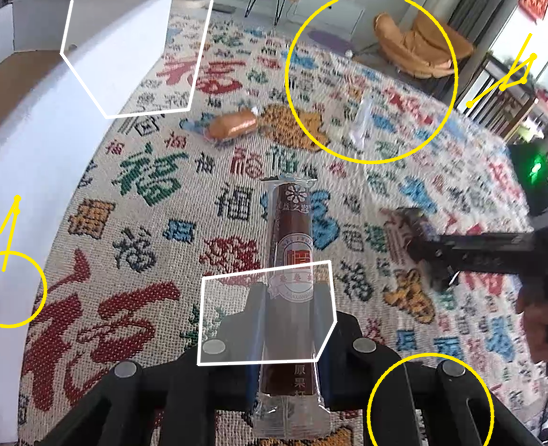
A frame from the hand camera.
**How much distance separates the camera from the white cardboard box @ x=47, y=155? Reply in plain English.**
From where the picture was taken, the white cardboard box @ x=47, y=155 is about 14.5 centimetres away.

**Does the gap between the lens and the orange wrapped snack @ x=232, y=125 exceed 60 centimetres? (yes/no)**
no

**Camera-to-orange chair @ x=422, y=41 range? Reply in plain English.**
From where the picture was taken, the orange chair @ x=422, y=41 is about 174.5 centimetres away.

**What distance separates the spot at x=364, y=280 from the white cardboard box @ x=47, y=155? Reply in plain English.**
Going straight from the spot at x=364, y=280 to the white cardboard box @ x=47, y=155 covers 26.1 centimetres.

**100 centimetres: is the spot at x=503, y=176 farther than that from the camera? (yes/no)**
no

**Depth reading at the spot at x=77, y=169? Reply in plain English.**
The spot at x=77, y=169 sits 20.0 centimetres from the camera.

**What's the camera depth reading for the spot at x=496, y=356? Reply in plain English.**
Relative to the camera, the spot at x=496, y=356 sits at a depth of 22.5 centimetres.

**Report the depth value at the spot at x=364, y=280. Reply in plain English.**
The range from the camera to the spot at x=364, y=280 is 23.8 centimetres.

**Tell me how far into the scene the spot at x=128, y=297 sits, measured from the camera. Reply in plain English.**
The spot at x=128, y=297 is at a depth of 17.5 centimetres.

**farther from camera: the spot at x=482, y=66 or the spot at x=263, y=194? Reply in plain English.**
Checking the spot at x=482, y=66 against the spot at x=263, y=194, the farther from the camera turns out to be the spot at x=482, y=66.

